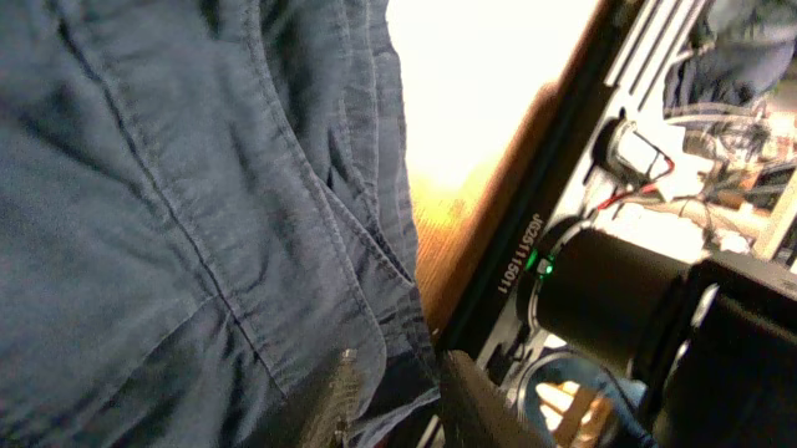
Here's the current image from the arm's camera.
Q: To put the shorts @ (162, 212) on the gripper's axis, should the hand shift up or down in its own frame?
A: up
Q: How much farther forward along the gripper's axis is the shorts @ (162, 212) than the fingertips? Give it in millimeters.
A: around 38 millimeters
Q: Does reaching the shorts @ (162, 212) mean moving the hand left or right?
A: left
